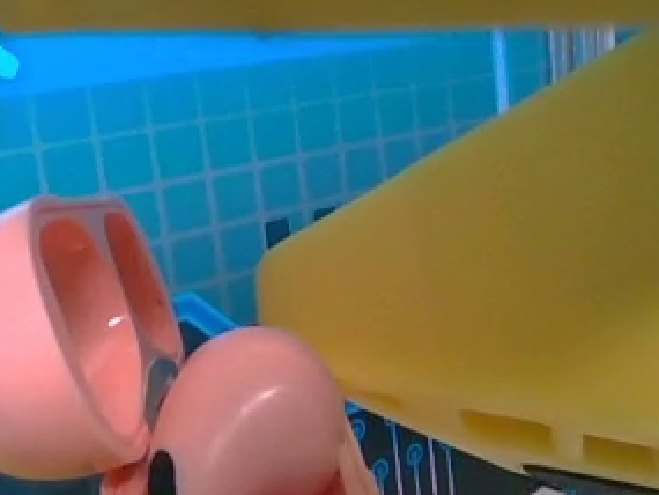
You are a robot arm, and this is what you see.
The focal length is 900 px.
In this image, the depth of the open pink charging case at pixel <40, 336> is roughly 7 cm.
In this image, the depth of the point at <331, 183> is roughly 65 cm.
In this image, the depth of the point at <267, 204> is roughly 61 cm.
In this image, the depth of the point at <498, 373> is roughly 10 cm.
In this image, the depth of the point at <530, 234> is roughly 10 cm.
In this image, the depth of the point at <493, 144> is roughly 11 cm.
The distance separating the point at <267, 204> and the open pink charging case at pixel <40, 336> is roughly 54 cm.
